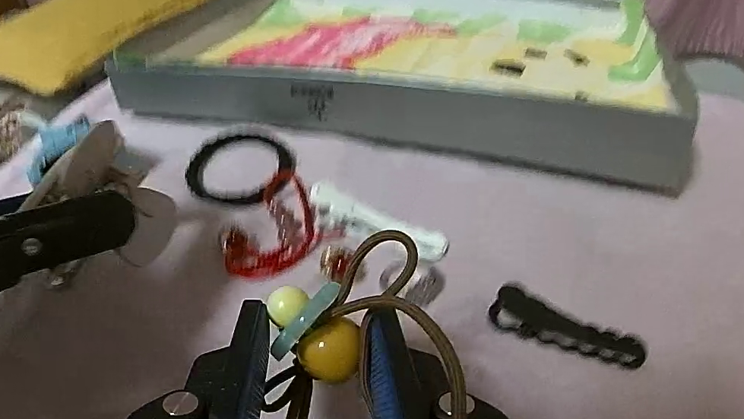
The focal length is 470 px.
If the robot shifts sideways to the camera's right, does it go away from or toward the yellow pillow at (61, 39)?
away from

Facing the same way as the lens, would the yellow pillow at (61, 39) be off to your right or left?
left

